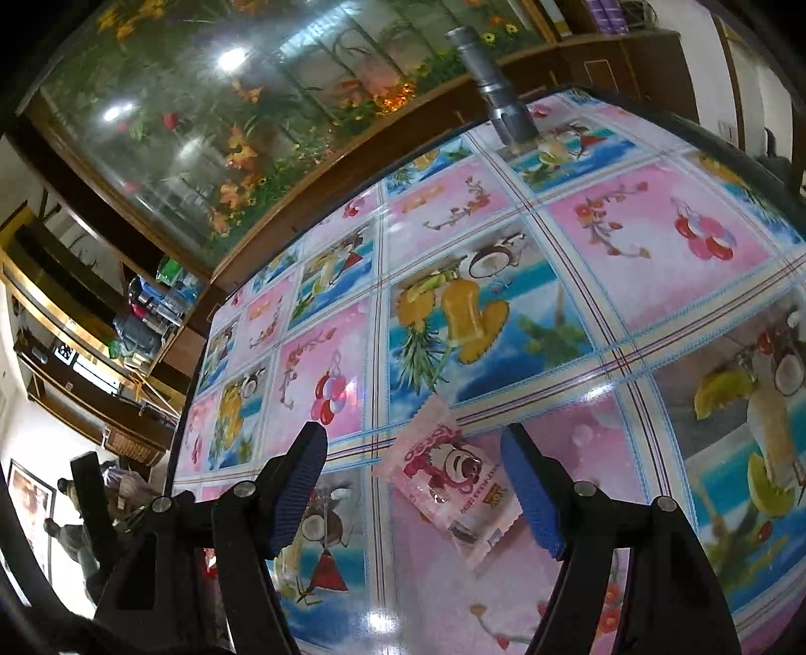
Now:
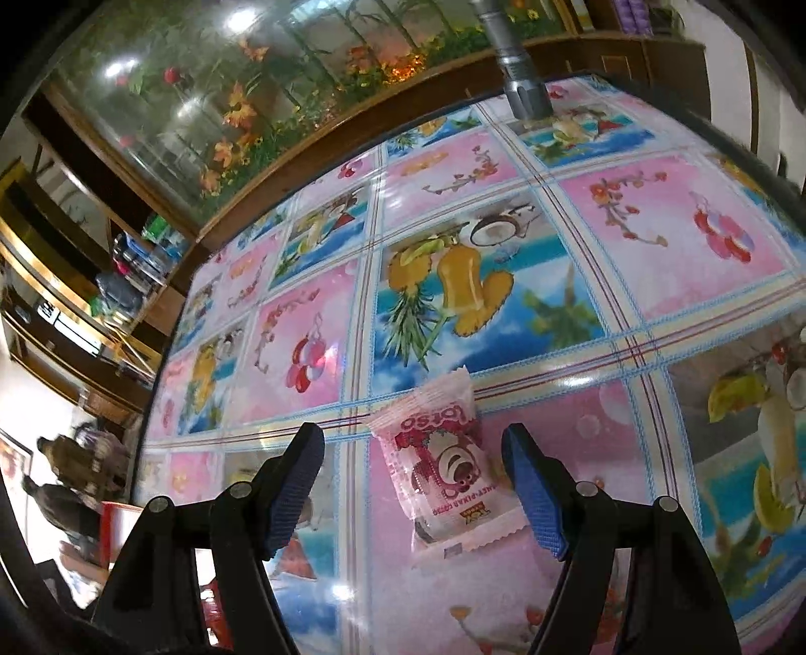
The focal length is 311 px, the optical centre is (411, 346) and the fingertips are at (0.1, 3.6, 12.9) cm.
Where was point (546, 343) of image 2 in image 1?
[540, 363]
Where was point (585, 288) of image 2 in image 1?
[573, 308]
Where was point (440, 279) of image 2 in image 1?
[443, 313]
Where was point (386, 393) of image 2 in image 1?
[403, 419]
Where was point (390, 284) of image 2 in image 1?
[399, 320]
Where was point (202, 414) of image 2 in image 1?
[232, 449]
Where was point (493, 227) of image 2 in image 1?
[488, 259]
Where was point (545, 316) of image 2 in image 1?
[538, 338]
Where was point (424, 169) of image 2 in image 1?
[422, 205]
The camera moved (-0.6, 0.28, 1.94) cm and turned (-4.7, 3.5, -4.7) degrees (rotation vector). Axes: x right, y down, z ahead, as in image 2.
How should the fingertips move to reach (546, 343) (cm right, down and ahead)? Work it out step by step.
Match in image 1: (540, 363)
Lens distortion: small
Corrected for the turn = (540, 363) rotated by (4.7, -3.5, 4.7) degrees = (517, 347)
Disparity in x = 517 − 546 = -29 px
Pixels from centre = 517 − 411 = 106 px
Depth = (focal length × move right − pixels from centre × move ahead) / disparity = (311 × (-0.6) − 106 × 1.94) / (-29) = (-186.6 − 205.64) / (-29) = -392.24 / (-29) = 13.5 cm
Right of the camera ≈ 6.3 cm
Down from the camera ≈ -0.2 cm
From the fingertips = (right, down, depth) − fingertips = (6.3, -0.2, 13.5) − (0.1, 3.6, 12.9) = (6.2, -3.8, 0.6) cm
Between the fingers? no
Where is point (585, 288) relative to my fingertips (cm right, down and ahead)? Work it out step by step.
Match in image 1: (573, 308)
Lens distortion: too large to triangulate
Estimated depth ≈ 13.8 cm
Right of the camera ≈ 8.9 cm
Down from the camera ≈ -3.0 cm
From the fingertips = (right, down, depth) − fingertips = (8.9, -3.0, 13.8) − (0.1, 3.6, 12.9) = (8.8, -6.6, 0.9) cm
Between the fingers? no
